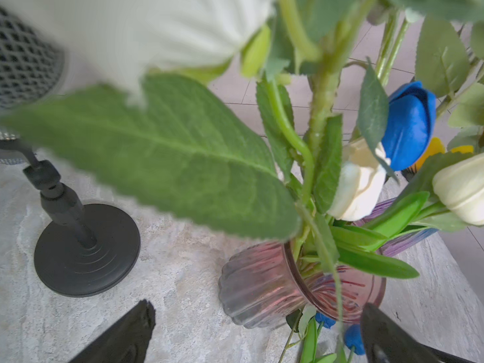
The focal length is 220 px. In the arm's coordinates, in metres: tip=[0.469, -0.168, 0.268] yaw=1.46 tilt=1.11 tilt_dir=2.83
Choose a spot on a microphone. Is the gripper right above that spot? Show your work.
Microphone: at (9, 69)
Going straight down, the gripper lands at: (182, 333)
Gap right in the image ~ -0.099 m
Gap up in the image ~ 0.055 m
Image right, in the arm's axes = (cos(yaw), sin(yaw)) = (cos(1.46), sin(1.46)) = (0.111, 0.994)
Image up, in the arm's axes = (-sin(yaw), cos(yaw)) = (-0.994, 0.111)
Move = gap right * image right + gap up * image up = -0.099 * (0.111, 0.994) + 0.055 * (-0.994, 0.111) = (-0.066, -0.092) m
New position = tip + move = (0.469, -0.168) + (-0.066, -0.092) = (0.403, -0.260) m
Distance to move = sqrt((-0.066)**2 + (-0.092)**2) = 0.113 m
Lined up (within 0.02 m)? 0.113 >= 0.02, so no
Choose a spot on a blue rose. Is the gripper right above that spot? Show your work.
Blue rose: at (406, 139)
Going straight down, the gripper lands at: (182, 333)
Gap right in the image ~ 0.058 m
Gap up in the image ~ 0.067 m
Image right, in the arm's axes = (cos(yaw), sin(yaw)) = (cos(1.46), sin(1.46)) = (0.111, 0.994)
Image up, in the arm's axes = (-sin(yaw), cos(yaw)) = (-0.994, 0.111)
Move = gap right * image right + gap up * image up = 0.058 * (0.111, 0.994) + 0.067 * (-0.994, 0.111) = (-0.060, 0.065) m
New position = tip + move = (0.469, -0.168) + (-0.060, 0.065) = (0.409, -0.103) m
Distance to move = sqrt((-0.060)**2 + 0.065**2) = 0.088 m
Lined up (within 0.02 m)? 0.088 >= 0.02, so no
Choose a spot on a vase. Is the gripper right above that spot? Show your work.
Vase: at (263, 289)
Going straight down, the gripper lands at: (182, 333)
Gap right in the image ~ 0.065 m
Gap up in the image ~ 0.035 m
Image right, in the arm's axes = (cos(yaw), sin(yaw)) = (cos(1.46), sin(1.46)) = (0.111, 0.994)
Image up, in the arm's axes = (-sin(yaw), cos(yaw)) = (-0.994, 0.111)
Move = gap right * image right + gap up * image up = 0.065 * (0.111, 0.994) + 0.035 * (-0.994, 0.111) = (-0.028, 0.068) m
New position = tip + move = (0.469, -0.168) + (-0.028, 0.068) = (0.441, -0.100) m
Distance to move = sqrt((-0.028)**2 + 0.068**2) = 0.074 m
Lined up (within 0.02 m)? 0.074 >= 0.02, so no
